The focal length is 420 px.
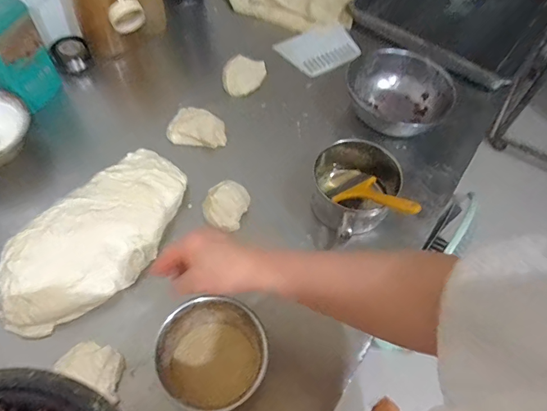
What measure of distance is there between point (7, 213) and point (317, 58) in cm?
66.1

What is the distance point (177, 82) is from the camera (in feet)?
3.225

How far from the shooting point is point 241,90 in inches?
31.69

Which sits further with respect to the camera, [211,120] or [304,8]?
[304,8]

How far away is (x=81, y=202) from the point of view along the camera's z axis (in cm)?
62.7

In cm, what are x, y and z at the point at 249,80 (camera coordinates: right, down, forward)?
(-4.5, -23.9, 80.4)

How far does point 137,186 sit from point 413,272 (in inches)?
17.44

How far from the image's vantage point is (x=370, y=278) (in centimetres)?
38.8

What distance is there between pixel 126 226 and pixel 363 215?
1.168ft

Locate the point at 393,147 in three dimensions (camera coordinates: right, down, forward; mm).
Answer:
(212, -102, 751)

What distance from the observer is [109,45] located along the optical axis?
830 millimetres

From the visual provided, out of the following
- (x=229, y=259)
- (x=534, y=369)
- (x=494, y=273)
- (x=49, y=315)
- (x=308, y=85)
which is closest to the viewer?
(x=534, y=369)

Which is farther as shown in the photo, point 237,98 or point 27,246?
point 237,98

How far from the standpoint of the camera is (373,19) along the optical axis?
2.825 feet

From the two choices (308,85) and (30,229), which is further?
(308,85)

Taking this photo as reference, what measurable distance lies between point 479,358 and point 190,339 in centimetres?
39.2

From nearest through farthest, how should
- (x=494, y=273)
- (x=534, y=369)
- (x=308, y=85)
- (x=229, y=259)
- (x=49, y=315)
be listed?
(x=534, y=369) → (x=494, y=273) → (x=229, y=259) → (x=49, y=315) → (x=308, y=85)

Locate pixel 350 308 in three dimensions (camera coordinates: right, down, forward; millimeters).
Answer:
(73, 99, 402)

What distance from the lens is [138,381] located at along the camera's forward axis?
54.1cm

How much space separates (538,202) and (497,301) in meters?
1.498

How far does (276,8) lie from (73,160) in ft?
1.738

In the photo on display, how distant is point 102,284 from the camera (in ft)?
1.883

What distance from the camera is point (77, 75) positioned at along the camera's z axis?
0.834m
